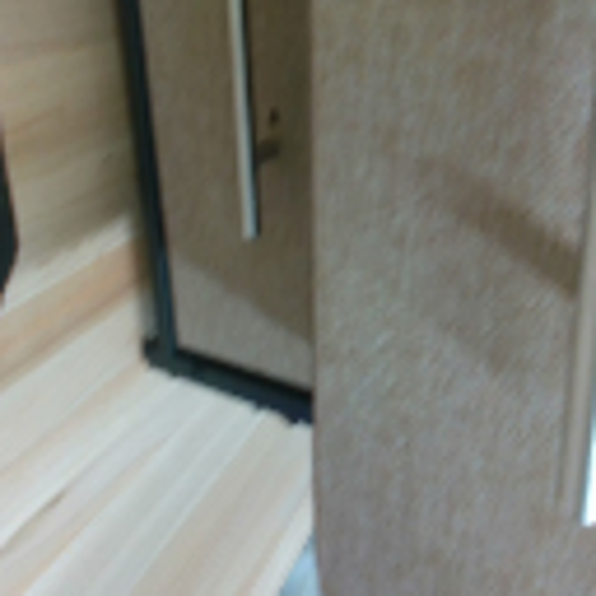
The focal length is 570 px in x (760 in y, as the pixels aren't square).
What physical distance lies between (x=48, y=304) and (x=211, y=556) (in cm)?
27.5

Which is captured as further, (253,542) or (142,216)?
(253,542)

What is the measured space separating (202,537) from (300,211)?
1.005ft

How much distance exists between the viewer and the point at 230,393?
1.356ft

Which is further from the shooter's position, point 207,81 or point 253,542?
point 253,542

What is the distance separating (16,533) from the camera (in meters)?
0.382

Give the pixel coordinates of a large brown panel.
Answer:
(444,281)

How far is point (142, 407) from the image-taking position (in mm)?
475

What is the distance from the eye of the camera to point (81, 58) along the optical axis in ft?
1.310

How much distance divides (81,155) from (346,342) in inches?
10.64

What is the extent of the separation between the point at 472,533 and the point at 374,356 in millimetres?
58

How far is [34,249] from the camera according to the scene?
37.9cm

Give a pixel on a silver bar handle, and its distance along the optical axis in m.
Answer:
(244, 118), 0.346 m

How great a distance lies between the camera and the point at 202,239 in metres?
0.404

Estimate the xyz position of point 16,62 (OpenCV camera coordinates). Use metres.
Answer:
(-0.174, -0.108, 0.358)

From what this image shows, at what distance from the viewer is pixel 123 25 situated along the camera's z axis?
0.399 meters

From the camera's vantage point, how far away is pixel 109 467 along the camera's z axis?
44.8 centimetres

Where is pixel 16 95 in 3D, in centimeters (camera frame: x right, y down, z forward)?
(-17.5, -9.3, 36.0)

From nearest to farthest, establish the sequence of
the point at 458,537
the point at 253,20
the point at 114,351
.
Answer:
the point at 458,537
the point at 253,20
the point at 114,351
